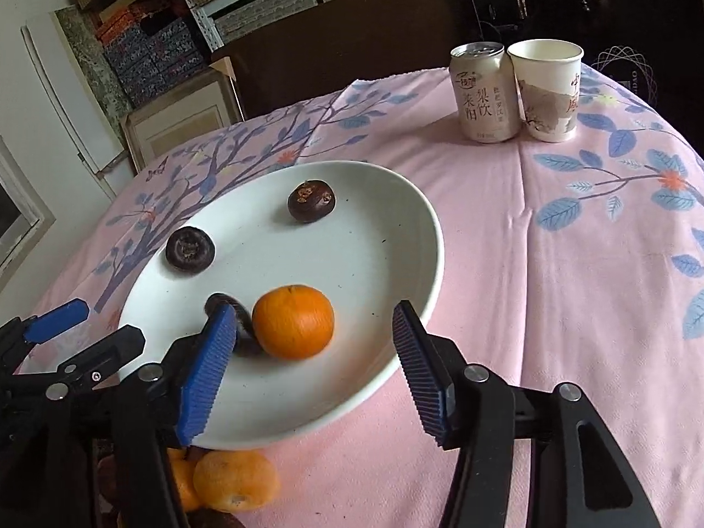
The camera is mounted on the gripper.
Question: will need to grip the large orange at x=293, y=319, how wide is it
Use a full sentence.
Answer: A grasp on the large orange at x=293, y=319 requires a jaw opening of about 1.8 in.

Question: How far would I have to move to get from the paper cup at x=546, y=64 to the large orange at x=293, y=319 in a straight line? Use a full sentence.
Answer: The actual distance between the paper cup at x=546, y=64 and the large orange at x=293, y=319 is close to 10.5 in.

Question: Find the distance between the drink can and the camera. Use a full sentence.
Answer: From the viewpoint of this photo, the drink can is 9.8 in away.

